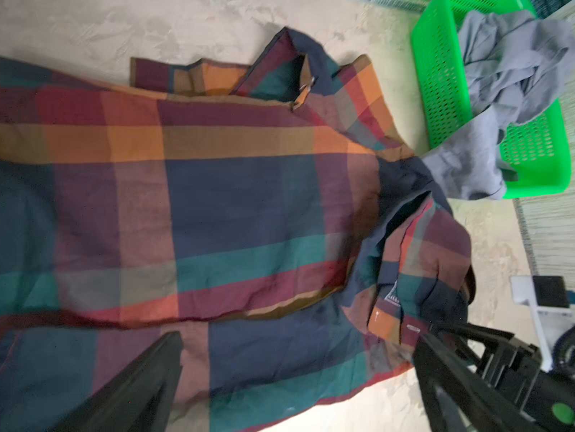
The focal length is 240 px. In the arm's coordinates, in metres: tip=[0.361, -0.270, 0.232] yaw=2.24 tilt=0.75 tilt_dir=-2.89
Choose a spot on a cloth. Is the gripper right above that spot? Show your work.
Cloth: pixel (166, 209)
Going straight down, the gripper lands at: (232, 293)
Offset right in the image ≈ -0.076 m
Offset up in the image ≈ 0.087 m
Image right, in the arm's axes = (cos(yaw), sin(yaw)) = (cos(2.24), sin(2.24)) = (-0.620, 0.784)
Image up, in the arm's axes = (-sin(yaw), cos(yaw)) = (-0.784, -0.620)
Move = offset right × image right + offset up × image up = -0.076 × (-0.620, 0.784) + 0.087 × (-0.784, -0.620) = (-0.021, -0.114) m
Goal = tip + move = (0.361, -0.270) + (-0.021, -0.114) = (0.340, -0.384) m
Length of the move = √((-0.021)² + (-0.114)²) = 0.116 m
Lined up (within 0.02 m)? 0.116 ≥ 0.02, so no
